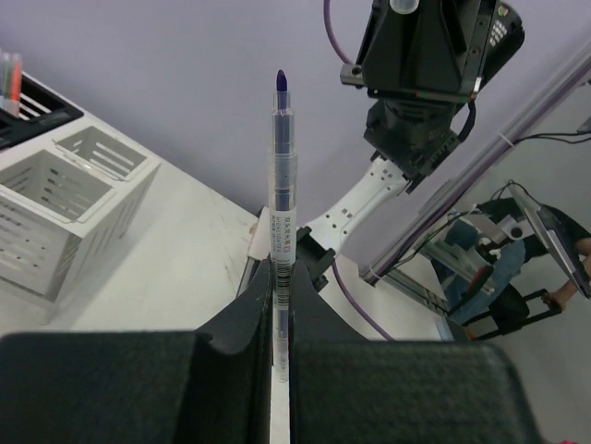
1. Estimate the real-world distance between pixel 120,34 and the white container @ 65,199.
Roughly 43.5 centimetres.
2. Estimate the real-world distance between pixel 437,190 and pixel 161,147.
Roughly 59.6 centimetres.
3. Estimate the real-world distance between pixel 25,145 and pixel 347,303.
Roughly 57.8 centimetres.
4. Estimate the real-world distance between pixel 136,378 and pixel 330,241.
Roughly 47.3 centimetres.
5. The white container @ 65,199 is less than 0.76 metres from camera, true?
yes
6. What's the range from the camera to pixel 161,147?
Approximately 76.1 centimetres.
